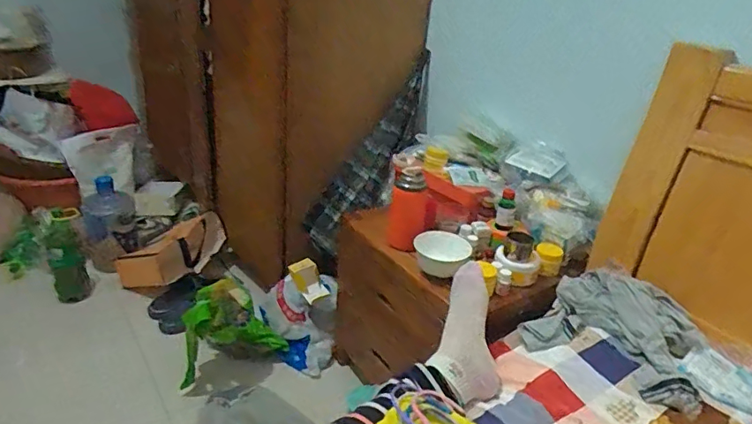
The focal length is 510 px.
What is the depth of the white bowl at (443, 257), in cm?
113.2
